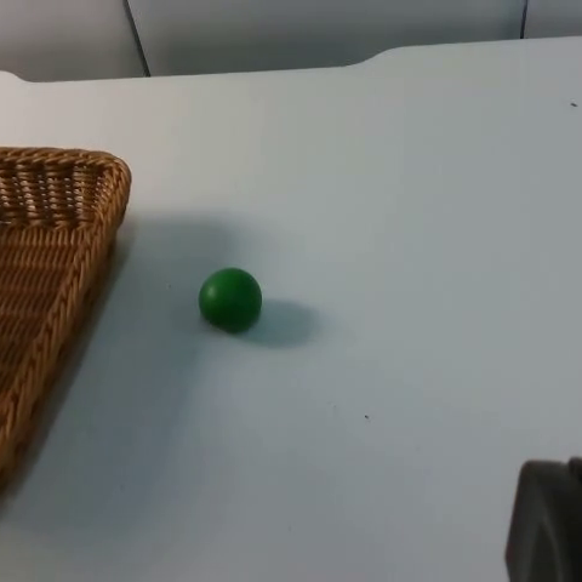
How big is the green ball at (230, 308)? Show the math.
True size ≈ 4.4 cm
Edge pixels: (230, 268), (230, 331)
Apparent size = 331 − 268 = 63 px
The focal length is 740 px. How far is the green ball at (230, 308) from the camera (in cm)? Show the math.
Depth = focal length × true size ÷ apparent size = 740 × 4.4 ÷ 63 = 51.7 cm
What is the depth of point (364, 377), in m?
0.485
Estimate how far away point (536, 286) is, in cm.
51.8
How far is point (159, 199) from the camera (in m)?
0.633
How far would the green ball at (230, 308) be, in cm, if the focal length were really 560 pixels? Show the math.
Depth = focal length × true size ÷ apparent size = 560 × 4.4 ÷ 63 = 39.1 cm
